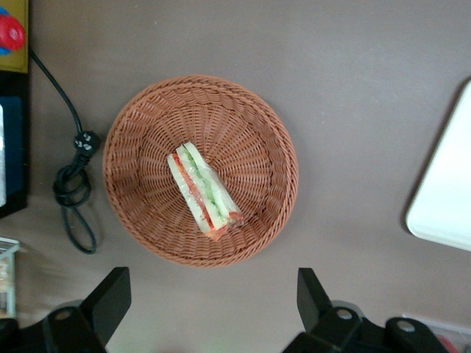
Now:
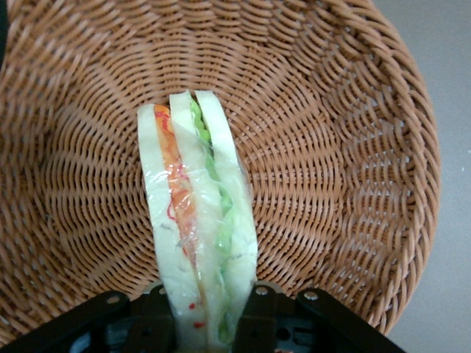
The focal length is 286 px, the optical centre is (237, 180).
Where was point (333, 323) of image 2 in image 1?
on the gripper
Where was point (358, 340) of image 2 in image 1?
on the gripper
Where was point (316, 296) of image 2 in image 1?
on the gripper
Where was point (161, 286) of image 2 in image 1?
on the gripper
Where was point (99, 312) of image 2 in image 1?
on the gripper
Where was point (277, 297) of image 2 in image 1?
on the gripper
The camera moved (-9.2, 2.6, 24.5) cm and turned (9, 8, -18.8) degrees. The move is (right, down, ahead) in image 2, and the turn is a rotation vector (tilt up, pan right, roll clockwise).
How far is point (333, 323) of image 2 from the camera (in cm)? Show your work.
Same point in image 1: it moves with the camera, so can't triangulate
Estimated depth ≈ 9.8 cm
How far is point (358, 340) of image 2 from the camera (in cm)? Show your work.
Same point in image 1: it moves with the camera, so can't triangulate
Estimated depth ≈ 9.0 cm
